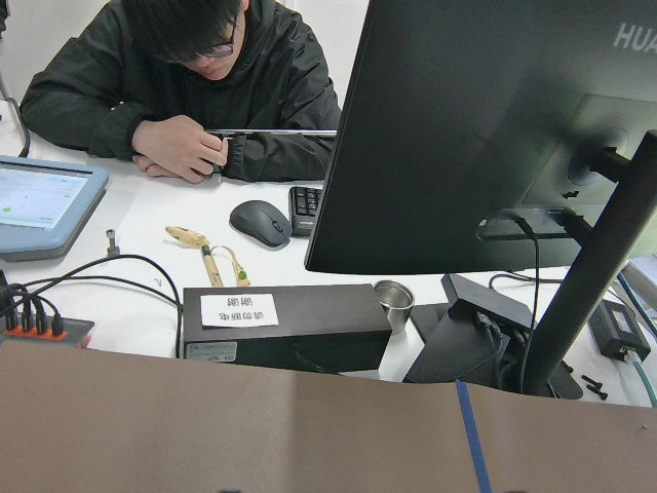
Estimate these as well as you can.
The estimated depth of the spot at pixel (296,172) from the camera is 89.1 cm.
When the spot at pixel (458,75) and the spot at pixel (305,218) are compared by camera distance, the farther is the spot at pixel (305,218).
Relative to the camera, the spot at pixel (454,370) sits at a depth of 54.7 cm.
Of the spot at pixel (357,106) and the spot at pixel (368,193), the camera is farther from the spot at pixel (368,193).
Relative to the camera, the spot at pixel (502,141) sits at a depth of 42.6 cm.
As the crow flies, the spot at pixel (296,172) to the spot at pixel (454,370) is 49.0 cm.
